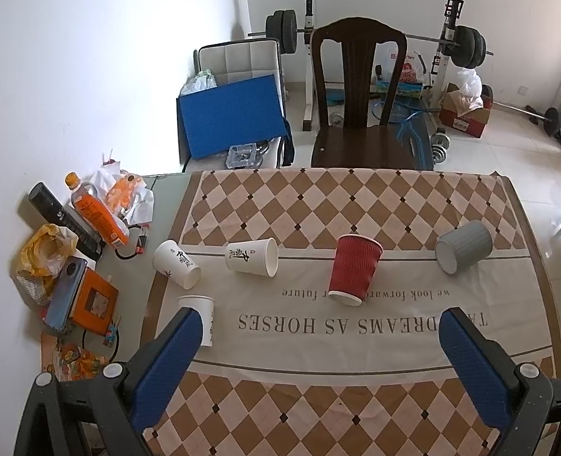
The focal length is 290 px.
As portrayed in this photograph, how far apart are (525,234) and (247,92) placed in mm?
1172

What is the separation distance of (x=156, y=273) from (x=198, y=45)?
1.199 m

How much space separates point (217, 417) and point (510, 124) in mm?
2971

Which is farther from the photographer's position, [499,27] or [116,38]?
[499,27]

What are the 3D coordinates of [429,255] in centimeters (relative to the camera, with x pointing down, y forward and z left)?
(5.9, 55.0, -31.3)

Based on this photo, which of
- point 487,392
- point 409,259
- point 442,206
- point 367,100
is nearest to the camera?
point 487,392

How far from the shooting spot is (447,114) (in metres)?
1.840

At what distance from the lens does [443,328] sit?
105 mm

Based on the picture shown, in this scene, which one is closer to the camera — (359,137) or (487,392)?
(487,392)

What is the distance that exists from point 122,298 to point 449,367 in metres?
0.699

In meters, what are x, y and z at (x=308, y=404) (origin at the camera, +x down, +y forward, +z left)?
(0.301, 0.424, -0.039)

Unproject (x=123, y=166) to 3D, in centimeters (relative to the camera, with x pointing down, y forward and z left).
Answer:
(-19.6, 82.6, 51.9)

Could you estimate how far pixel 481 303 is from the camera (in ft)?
1.532

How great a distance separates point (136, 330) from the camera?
0.537 meters

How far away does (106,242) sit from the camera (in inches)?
24.79

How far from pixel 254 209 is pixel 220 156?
664 millimetres

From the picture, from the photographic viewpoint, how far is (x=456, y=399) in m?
0.376

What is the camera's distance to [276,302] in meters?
0.542

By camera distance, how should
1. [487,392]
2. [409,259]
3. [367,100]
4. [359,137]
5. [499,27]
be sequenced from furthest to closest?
[499,27] → [359,137] → [367,100] → [409,259] → [487,392]

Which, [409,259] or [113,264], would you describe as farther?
[113,264]

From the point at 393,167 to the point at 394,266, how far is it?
0.735 metres

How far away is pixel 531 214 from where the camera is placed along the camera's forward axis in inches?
53.06

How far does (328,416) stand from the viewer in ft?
1.333
